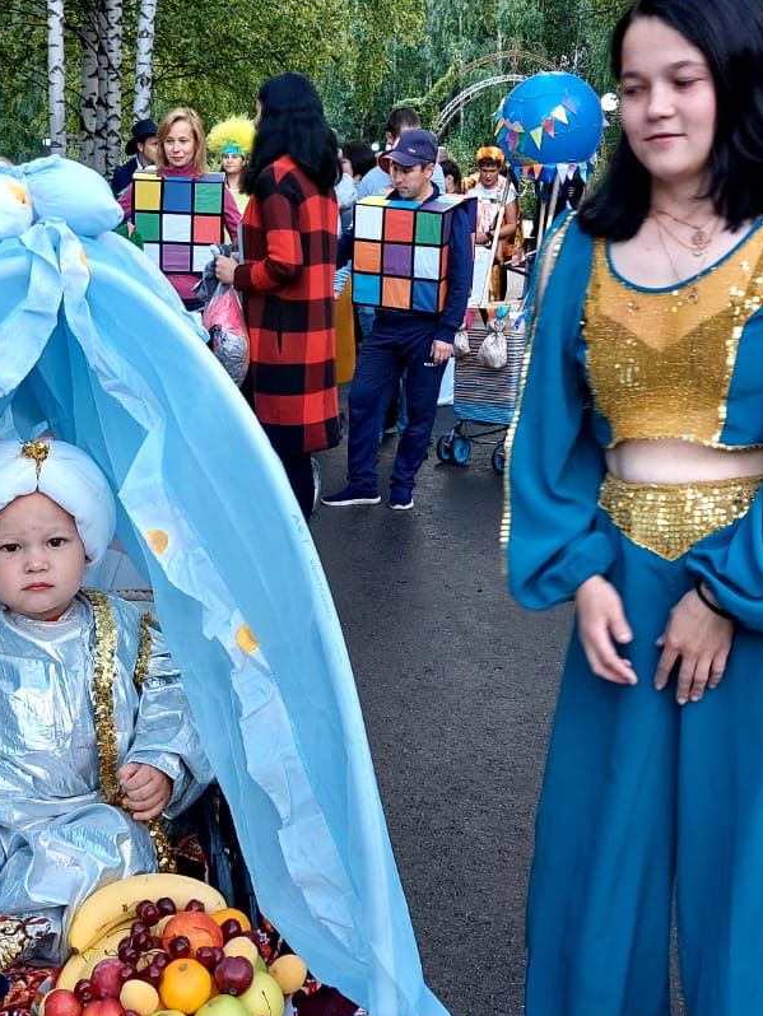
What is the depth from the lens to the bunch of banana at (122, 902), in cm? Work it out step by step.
Opposite edges: (67, 943), (219, 892)
Actual size across the line of sight ≈ 29.6 cm
Apparent size = √((219 − 67)² + (943 − 892)²) = 160 px
Focal length ≈ 1410 px
Depth = focal length × actual size / apparent size = 1410 × 29.6 / 160 = 260.9 cm
